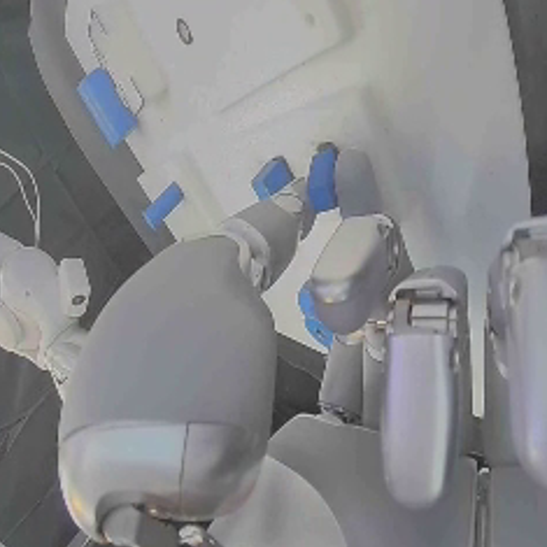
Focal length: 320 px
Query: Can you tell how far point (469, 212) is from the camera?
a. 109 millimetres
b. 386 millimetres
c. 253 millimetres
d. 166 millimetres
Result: a
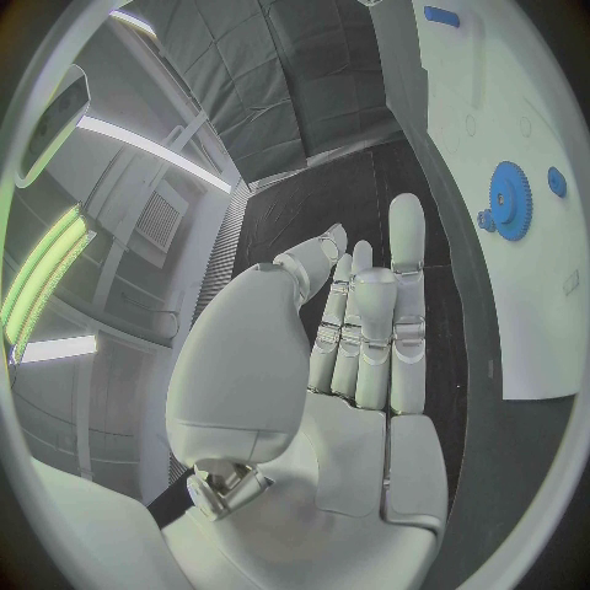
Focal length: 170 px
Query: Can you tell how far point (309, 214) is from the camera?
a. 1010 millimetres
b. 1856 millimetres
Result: a
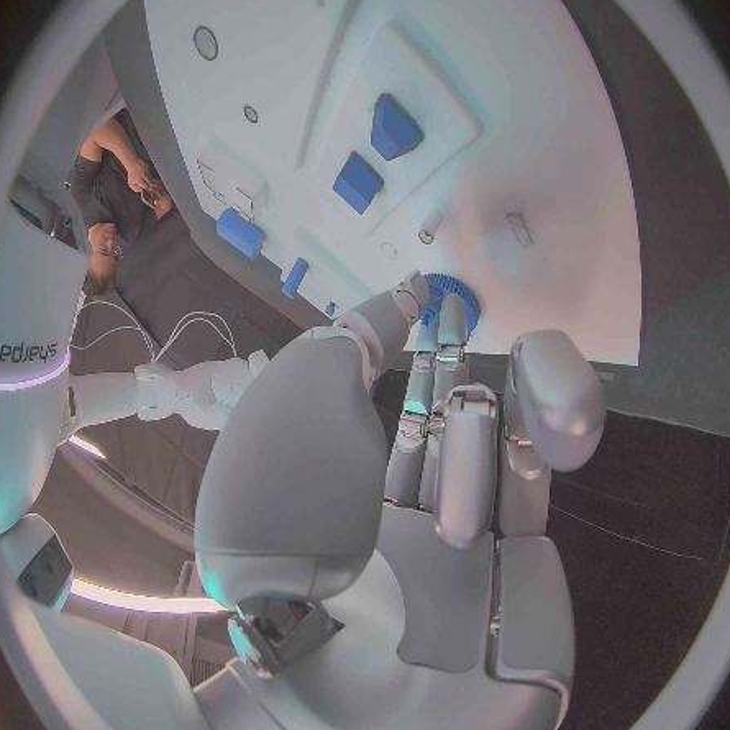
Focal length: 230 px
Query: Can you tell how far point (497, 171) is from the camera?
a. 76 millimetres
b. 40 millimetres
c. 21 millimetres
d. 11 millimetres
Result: a
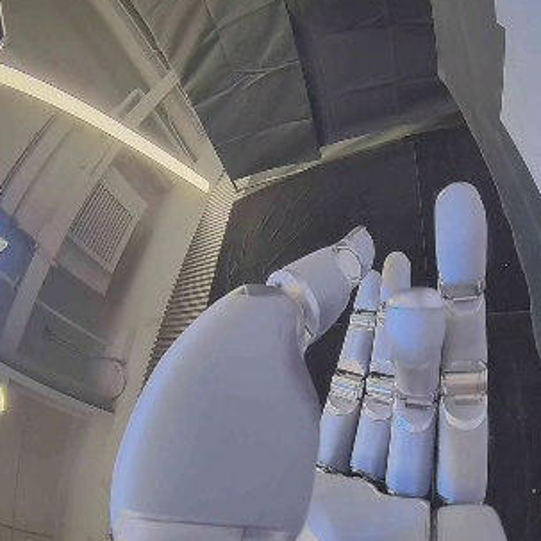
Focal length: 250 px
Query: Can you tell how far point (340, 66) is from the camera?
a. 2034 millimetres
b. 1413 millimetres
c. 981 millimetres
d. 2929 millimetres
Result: c
